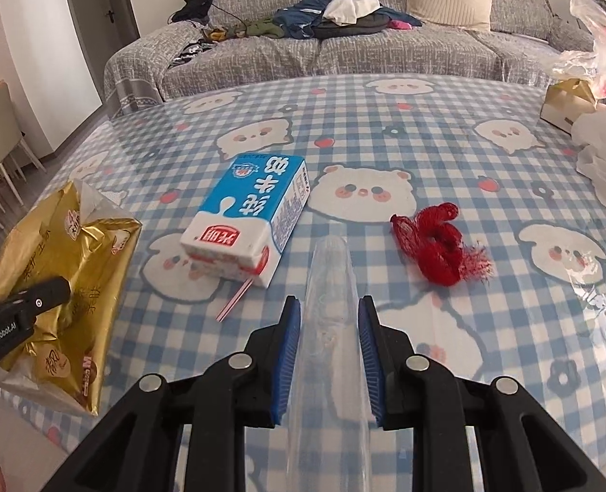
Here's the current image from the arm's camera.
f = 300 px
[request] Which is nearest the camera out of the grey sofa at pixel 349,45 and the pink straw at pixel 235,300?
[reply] The pink straw.
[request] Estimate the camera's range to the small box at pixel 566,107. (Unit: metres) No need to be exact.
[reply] About 0.28 metres.
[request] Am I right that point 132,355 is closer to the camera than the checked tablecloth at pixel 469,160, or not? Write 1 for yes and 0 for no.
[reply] 1
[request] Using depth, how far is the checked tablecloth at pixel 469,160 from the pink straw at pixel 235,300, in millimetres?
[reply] About 276 millimetres.
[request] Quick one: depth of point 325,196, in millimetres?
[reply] About 274 millimetres.
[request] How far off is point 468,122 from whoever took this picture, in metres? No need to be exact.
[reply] About 0.33 metres.
